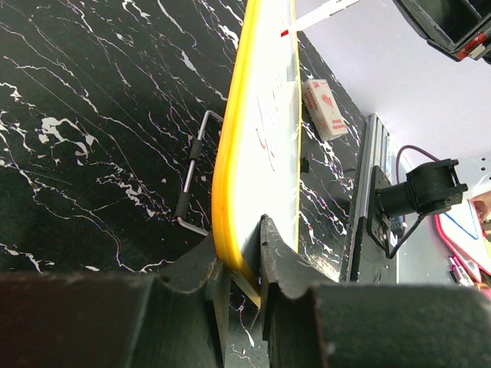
Would the gripper still be short of the marker at pixel column 312, row 19 after advancing 20 cm in the direction it points? -> nope
Looking at the gripper, is the marker at pixel column 312, row 19 off to its left or its right? -> In the photo, the marker at pixel column 312, row 19 is found to the right of the gripper.
